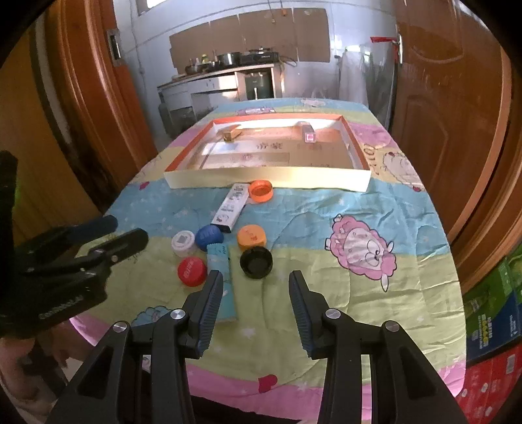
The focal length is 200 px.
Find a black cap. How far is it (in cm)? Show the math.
Location: (256, 262)
Edge pixels: (250, 248), (263, 278)
Apparent size = sqrt((263 - 250)^2 + (278 - 248)^2) = 33 px
Real size ≈ 3.1 cm
Depth = focal length * real size / apparent size = 200 * 3.1 / 33 = 18.8 cm
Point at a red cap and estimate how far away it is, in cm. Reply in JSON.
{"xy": [192, 271], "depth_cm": 18.4}
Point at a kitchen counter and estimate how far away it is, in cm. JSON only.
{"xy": [228, 75], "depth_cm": 140.9}
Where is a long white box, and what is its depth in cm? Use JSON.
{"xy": [232, 209], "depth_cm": 23.7}
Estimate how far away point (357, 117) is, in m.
0.445
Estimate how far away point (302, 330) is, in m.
0.078
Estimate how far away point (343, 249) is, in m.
0.190
